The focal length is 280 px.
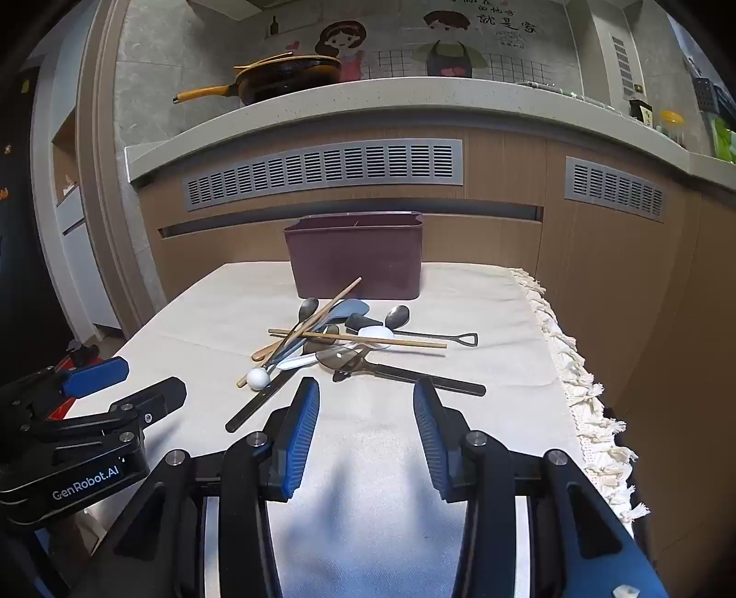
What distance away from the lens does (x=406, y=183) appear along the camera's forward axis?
0.44 meters

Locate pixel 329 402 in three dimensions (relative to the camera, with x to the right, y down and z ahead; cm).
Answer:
(-3.2, 8.0, 23.9)

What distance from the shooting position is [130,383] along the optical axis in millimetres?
257

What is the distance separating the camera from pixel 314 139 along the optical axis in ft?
1.39

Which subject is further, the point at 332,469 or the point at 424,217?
the point at 424,217

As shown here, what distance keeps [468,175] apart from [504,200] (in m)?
0.08

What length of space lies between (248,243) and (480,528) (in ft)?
2.01

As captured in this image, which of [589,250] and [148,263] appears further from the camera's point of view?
[148,263]

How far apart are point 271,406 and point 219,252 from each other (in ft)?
1.58

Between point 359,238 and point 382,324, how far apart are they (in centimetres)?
11.2

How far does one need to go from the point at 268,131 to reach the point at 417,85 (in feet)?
0.92

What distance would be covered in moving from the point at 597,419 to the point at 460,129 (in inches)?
17.40

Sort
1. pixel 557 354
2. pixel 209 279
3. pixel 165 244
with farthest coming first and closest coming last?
pixel 165 244, pixel 209 279, pixel 557 354

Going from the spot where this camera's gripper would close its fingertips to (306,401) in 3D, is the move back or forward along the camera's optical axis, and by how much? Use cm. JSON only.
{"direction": "back", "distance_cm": 2.9}

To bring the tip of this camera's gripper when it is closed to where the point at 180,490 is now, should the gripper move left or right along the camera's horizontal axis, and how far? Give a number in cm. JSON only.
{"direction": "left", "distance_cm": 5.1}

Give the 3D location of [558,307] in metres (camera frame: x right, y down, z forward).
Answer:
(0.394, -0.007, 0.485)

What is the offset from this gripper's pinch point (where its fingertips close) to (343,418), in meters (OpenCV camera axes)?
(-0.020, 0.052, 0.094)

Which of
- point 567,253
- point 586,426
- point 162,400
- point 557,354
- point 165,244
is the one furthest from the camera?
point 165,244

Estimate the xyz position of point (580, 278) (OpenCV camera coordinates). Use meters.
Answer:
(0.426, -0.066, 0.444)

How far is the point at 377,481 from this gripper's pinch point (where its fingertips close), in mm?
92

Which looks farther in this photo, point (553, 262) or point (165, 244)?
point (165, 244)

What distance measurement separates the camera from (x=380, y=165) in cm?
43.1

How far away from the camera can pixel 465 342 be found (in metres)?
0.29

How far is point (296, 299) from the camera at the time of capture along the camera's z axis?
413mm

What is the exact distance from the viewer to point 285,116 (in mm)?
388

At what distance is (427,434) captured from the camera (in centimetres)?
9.3

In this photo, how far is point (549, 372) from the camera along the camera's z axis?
0.23 m
